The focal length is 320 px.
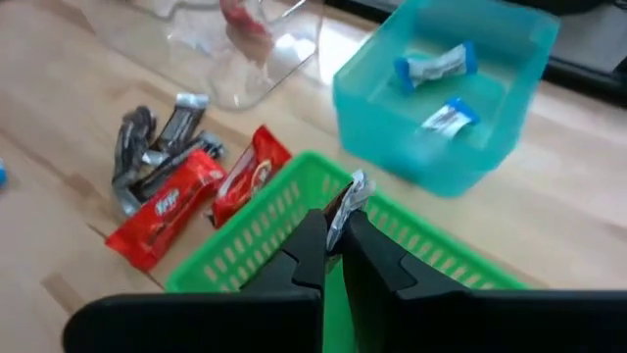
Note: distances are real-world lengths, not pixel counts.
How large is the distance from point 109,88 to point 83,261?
0.19m

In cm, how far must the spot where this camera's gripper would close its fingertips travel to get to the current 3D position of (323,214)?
1.0

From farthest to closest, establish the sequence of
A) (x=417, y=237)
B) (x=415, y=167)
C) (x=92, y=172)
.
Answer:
1. (x=92, y=172)
2. (x=415, y=167)
3. (x=417, y=237)

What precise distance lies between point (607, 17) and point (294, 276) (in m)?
0.50

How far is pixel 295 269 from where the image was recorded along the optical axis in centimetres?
6.7

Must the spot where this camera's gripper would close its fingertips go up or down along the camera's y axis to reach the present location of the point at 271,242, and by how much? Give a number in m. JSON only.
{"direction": "down", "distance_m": 0.026}

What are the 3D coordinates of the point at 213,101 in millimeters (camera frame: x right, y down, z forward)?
(-97, -71, 311)

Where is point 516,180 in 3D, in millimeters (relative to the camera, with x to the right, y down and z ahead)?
(164, 5, 255)

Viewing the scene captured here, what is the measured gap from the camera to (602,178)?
10.02 inches

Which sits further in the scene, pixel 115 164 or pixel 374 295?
pixel 115 164

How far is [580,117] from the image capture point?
295 millimetres

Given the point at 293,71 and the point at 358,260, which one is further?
the point at 293,71

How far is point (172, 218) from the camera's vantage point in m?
0.22

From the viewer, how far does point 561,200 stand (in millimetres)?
244

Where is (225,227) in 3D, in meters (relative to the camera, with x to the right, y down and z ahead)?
(-0.047, 0.029, 0.172)

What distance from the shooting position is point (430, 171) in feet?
0.75

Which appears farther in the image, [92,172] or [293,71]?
[293,71]

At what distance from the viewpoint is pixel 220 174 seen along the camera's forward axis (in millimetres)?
250

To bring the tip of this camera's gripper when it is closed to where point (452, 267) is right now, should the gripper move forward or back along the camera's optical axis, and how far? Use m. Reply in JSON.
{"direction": "forward", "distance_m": 0.063}

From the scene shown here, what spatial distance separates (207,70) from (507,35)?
0.28m

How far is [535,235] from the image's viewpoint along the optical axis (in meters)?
0.23

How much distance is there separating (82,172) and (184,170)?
3.86 inches

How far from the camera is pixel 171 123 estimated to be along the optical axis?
283 millimetres

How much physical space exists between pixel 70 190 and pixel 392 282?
28.4 cm

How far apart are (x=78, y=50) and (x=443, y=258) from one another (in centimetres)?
43.0

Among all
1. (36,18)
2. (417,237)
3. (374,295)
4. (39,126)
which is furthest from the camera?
(36,18)

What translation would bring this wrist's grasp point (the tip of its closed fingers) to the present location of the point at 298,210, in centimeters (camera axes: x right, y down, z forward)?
(-2.0, 0.6, 10.8)
